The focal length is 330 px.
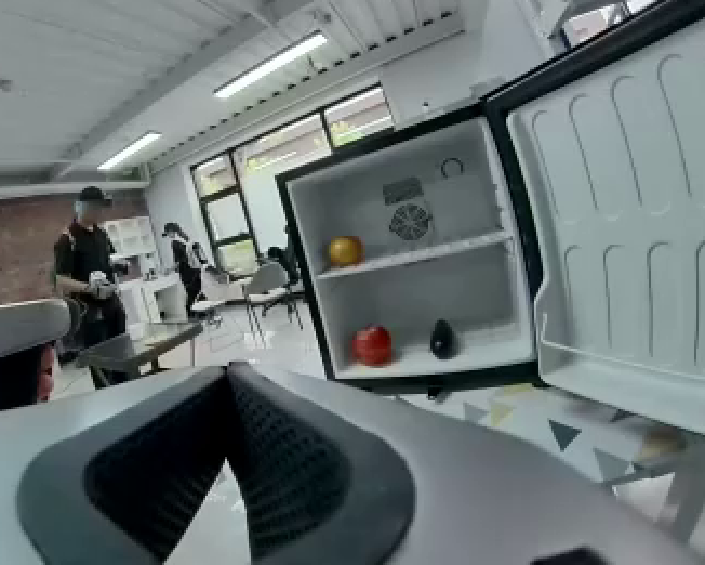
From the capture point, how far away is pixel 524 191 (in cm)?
47.3

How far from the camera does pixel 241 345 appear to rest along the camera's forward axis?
326.0 cm

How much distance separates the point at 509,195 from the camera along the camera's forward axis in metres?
0.531

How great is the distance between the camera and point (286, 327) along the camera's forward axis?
11.794ft

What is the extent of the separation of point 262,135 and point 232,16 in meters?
2.113

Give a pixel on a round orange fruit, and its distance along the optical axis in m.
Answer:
(344, 254), 0.662 m

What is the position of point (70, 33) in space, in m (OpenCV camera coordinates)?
(-1.829, -1.679, 1.225)

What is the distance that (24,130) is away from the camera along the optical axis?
198.9 cm

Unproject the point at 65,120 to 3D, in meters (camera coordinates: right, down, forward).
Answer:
(-2.916, -1.622, 2.220)

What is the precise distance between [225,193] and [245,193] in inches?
10.78

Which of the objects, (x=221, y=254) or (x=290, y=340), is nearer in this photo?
(x=290, y=340)

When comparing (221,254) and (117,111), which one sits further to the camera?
(221,254)

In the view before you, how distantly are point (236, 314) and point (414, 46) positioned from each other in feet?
12.954

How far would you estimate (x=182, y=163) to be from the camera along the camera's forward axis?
12.923 ft

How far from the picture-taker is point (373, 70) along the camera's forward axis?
144.24 inches

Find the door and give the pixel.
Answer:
[641,213]

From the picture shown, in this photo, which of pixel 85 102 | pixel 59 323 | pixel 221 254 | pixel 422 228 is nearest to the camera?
pixel 59 323

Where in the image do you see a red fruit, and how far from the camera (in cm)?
(373, 345), 69.2 cm

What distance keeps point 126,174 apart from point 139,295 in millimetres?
1958

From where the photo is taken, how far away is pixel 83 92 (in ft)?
6.378

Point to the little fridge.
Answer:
[487,299]
